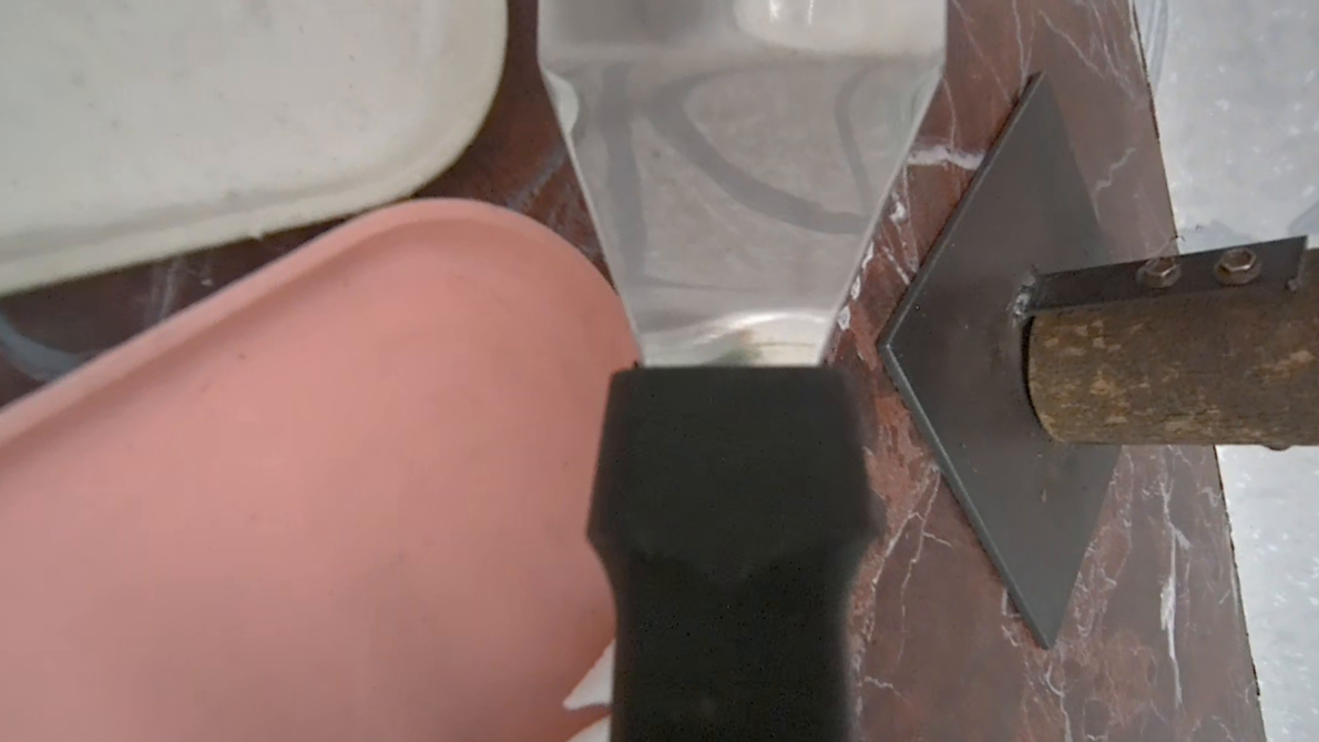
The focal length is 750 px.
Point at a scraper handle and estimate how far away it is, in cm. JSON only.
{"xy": [734, 491], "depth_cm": 7.8}
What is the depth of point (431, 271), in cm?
12.1
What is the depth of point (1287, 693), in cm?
50.9
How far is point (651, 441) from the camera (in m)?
0.08
